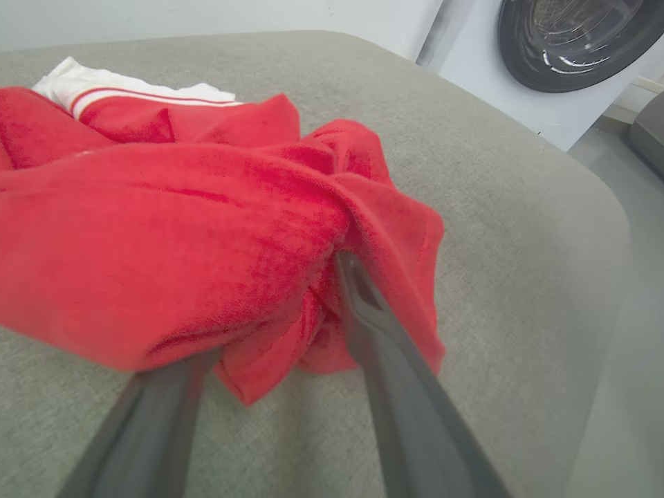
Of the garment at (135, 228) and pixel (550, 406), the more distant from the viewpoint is pixel (550, 406).
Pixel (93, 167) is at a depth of 8.8 cm.
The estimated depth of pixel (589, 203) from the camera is 35.5 cm.
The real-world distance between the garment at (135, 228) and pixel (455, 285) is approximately 18.5 cm.
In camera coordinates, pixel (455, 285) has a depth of 21.6 cm.
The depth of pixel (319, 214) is 9.7 cm.
